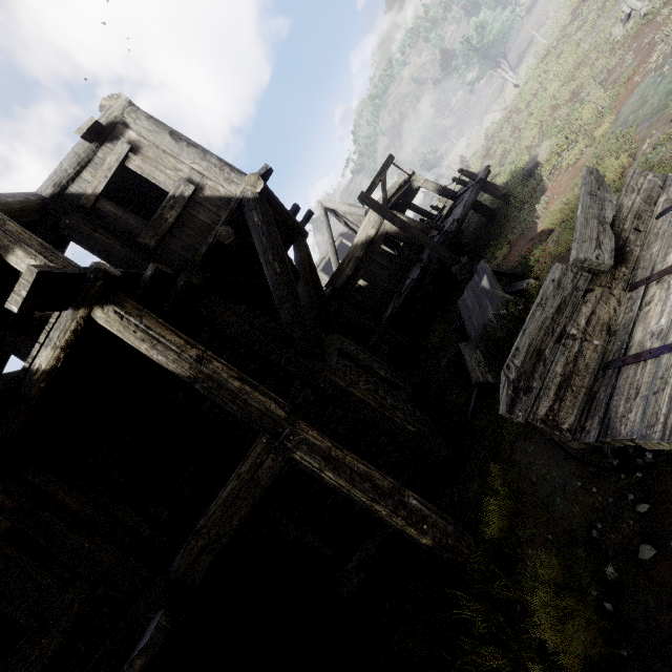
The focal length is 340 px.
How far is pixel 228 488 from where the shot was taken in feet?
12.6

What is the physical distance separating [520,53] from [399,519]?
7844cm

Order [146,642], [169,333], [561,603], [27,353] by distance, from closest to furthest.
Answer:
[561,603] → [146,642] → [169,333] → [27,353]

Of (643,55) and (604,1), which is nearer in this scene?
(643,55)

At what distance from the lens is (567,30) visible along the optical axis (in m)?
17.8

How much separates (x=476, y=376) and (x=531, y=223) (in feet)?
20.8

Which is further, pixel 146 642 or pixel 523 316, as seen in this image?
pixel 523 316

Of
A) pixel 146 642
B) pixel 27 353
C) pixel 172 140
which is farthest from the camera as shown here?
pixel 27 353

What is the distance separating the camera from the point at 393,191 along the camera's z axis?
615 inches

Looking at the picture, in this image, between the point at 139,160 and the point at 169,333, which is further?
the point at 139,160

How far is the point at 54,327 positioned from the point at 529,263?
8912 mm

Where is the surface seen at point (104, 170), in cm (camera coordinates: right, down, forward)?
(-402, -287, 584)

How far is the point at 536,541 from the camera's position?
3.33 meters

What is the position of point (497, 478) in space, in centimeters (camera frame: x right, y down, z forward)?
(200, 176, 417)

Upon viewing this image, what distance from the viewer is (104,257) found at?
234 inches

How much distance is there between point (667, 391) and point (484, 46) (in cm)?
6604

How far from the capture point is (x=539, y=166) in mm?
11500

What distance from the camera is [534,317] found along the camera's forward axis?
298 cm

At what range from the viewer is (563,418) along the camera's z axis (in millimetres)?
2594

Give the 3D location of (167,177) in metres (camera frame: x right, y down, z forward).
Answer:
(-2.94, -2.76, 5.87)

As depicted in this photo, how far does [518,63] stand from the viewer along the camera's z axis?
170ft

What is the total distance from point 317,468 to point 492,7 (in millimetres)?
106813

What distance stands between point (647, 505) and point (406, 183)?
52.4 feet
